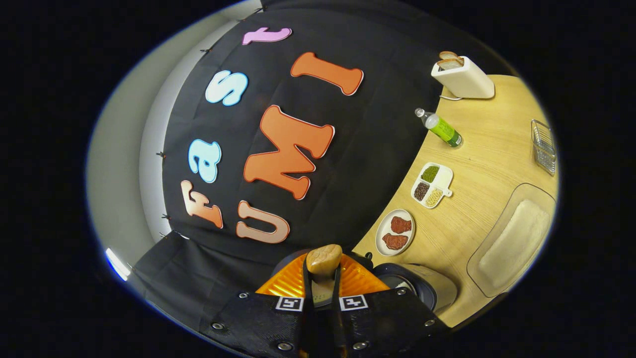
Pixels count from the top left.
Operator: Distance of the surface at x=404, y=114 from camera < 25 cm?
Robot: no
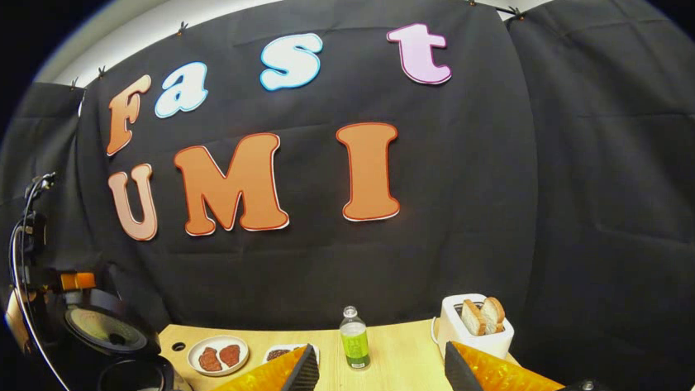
Operator: Distance of the surface at x=256, y=90 from camera < 100 cm?
Robot: yes
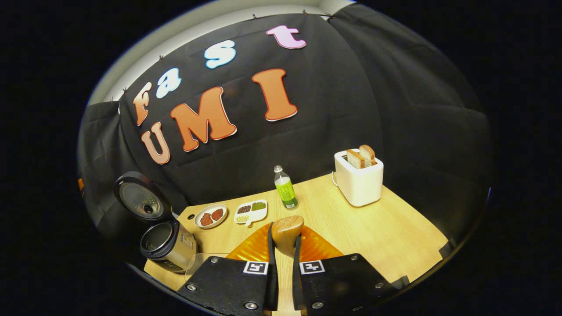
Operator: Distance of the surface at x=310, y=217 from camera < 19 cm?
Robot: no
